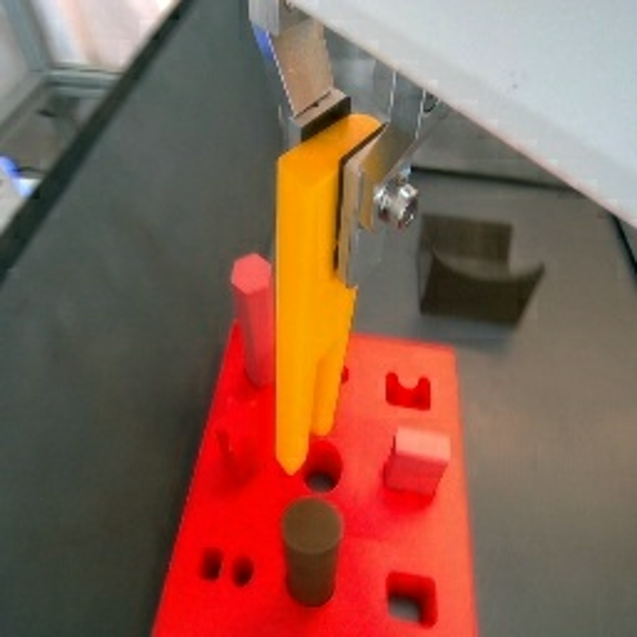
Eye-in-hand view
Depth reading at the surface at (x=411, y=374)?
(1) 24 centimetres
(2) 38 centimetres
2

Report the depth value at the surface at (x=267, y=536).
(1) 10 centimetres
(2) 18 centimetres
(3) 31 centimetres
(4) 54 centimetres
3

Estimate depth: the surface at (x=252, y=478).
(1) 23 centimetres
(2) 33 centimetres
2

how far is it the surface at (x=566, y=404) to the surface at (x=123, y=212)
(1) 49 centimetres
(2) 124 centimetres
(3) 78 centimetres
1

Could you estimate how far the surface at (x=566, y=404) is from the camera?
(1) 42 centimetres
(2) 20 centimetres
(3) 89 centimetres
1

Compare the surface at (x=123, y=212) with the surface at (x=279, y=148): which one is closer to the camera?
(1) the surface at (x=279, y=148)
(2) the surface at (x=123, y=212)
2

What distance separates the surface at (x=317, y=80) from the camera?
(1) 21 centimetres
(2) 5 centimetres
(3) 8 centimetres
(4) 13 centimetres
4

